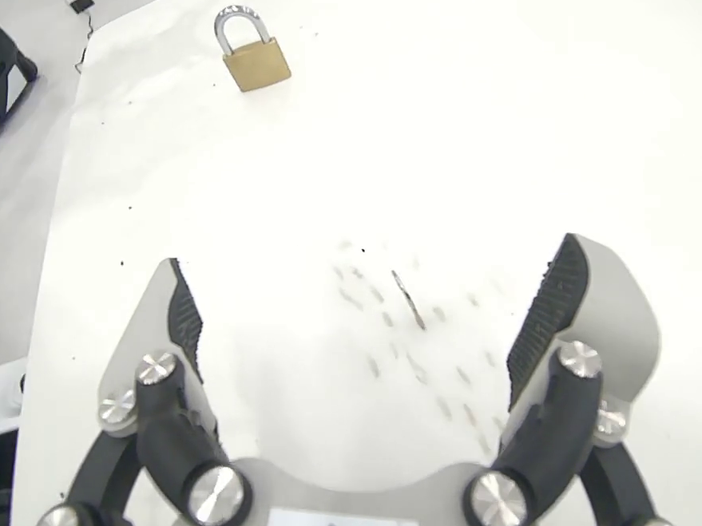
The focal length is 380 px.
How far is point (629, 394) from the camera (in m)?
0.074
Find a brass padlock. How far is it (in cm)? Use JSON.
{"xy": [258, 64], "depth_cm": 29.5}
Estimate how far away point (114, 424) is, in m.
0.075
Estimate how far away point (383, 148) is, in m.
0.239
